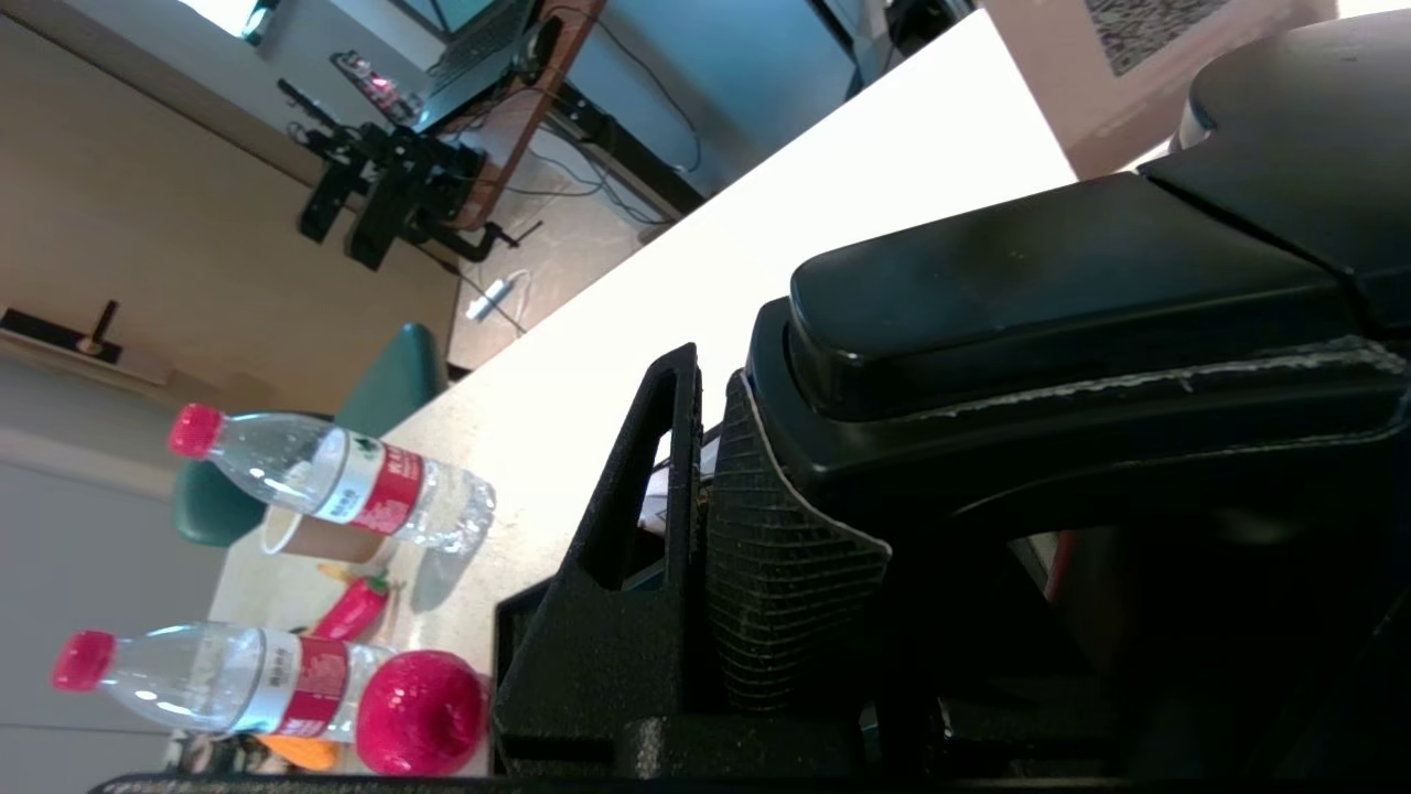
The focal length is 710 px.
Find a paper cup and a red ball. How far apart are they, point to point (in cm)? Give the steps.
Paper cup: at (295, 533), depth ≈ 58.9 cm
Red ball: at (423, 696), depth ≈ 42.7 cm
Difference across the image ≈ 18.6 cm
Depth difference = 58.9 - 42.7 = 16.2 cm
Total distance = √(difference across the image² + depth difference²) = √(18.6² + 16.2²) = 24.7 cm
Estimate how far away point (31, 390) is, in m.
1.842
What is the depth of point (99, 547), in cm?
167.1
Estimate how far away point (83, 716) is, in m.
1.518
